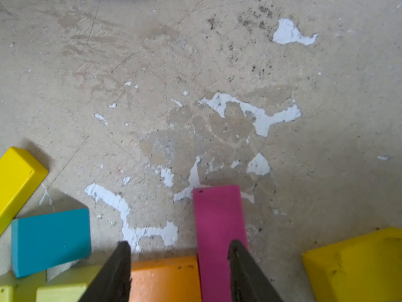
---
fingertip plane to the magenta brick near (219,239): 0.024 metres
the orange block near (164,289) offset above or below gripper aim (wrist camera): Down by 0.044 metres
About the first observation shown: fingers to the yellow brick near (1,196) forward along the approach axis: 0.050 metres
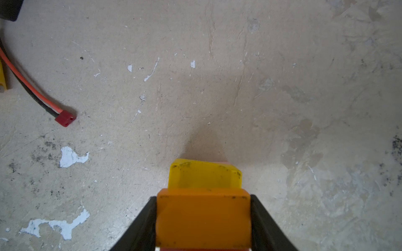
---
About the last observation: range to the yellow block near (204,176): 0.120 metres
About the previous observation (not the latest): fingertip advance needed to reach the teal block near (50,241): 0.029 metres
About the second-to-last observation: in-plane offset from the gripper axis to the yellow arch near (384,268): Right by 0.112 metres / down by 0.027 metres
